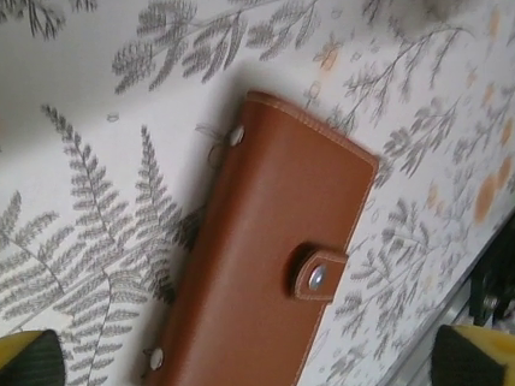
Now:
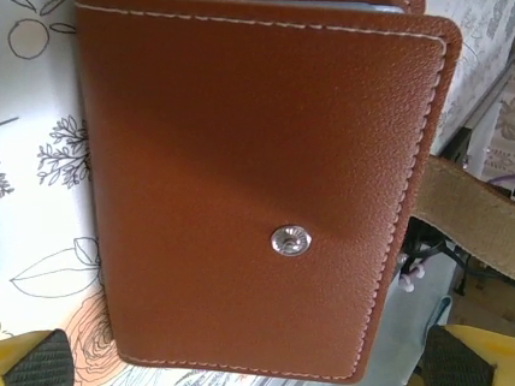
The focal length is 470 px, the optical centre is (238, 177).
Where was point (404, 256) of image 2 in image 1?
[495, 300]
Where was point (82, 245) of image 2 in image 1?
hidden
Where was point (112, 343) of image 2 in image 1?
hidden
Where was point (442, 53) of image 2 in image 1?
moved
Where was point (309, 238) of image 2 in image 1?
moved
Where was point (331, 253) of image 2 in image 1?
moved
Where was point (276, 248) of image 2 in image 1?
moved
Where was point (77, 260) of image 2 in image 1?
hidden
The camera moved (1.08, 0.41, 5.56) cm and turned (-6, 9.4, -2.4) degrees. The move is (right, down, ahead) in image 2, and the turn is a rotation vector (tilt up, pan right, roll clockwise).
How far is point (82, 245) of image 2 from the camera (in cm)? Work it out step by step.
Match in image 1: hidden, so can't triangulate
Estimated depth ≈ 12.2 cm
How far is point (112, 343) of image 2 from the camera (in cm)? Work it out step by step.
Match in image 1: hidden, so can't triangulate
Estimated depth ≈ 14.5 cm
